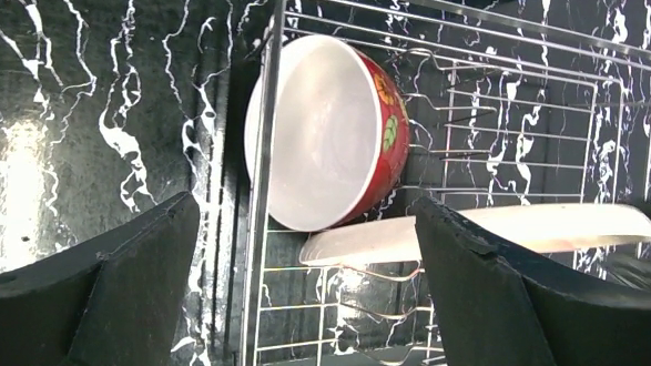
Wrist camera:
(1) State the distance between the gripper fingertips and the red floral bowl. Roughly is fine. Reply in plain English.
Solution: The gap between the jaw tips and the red floral bowl is about 8 centimeters.
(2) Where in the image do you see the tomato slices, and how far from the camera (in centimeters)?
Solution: I can't spot any tomato slices.
